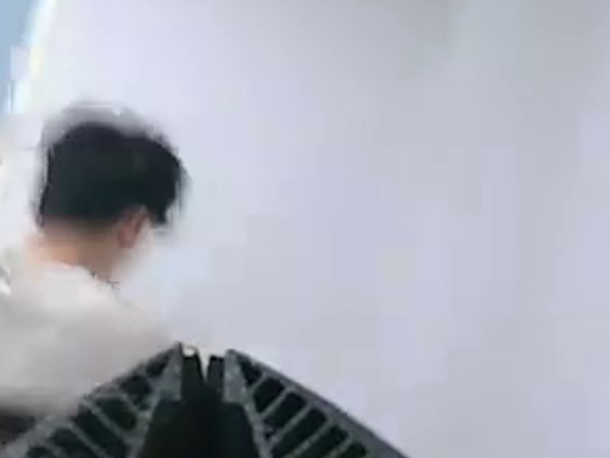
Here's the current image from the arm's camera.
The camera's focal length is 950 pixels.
Question: Give me the depth of the spot at (179, 30).
Answer: Approximately 230 cm

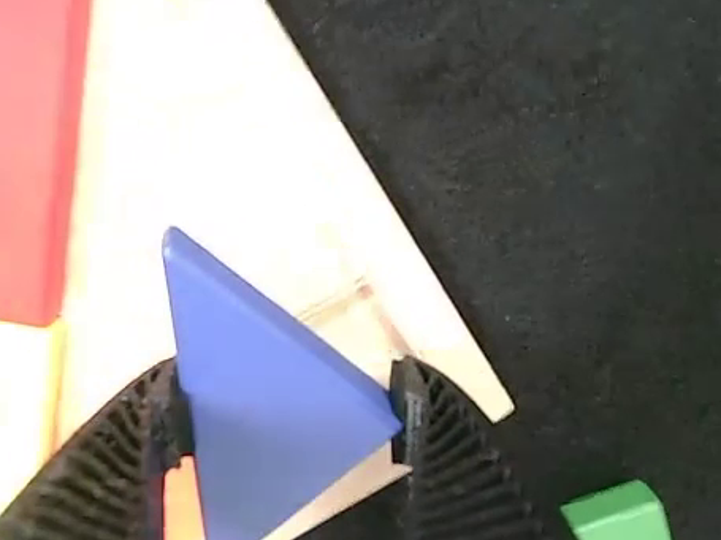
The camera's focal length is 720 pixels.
Question: Give me the depth of the spot at (111, 86).
Answer: Approximately 12 cm

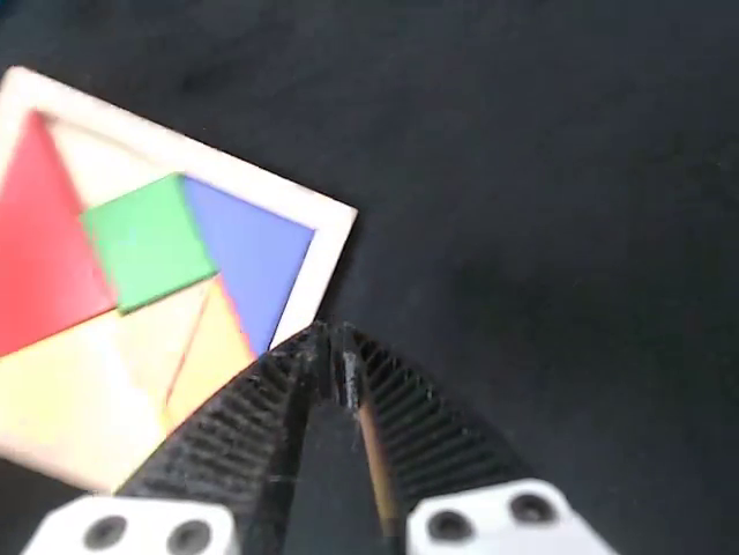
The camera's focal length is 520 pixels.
Question: Give me the depth of the spot at (545, 396).
Answer: Approximately 19 cm

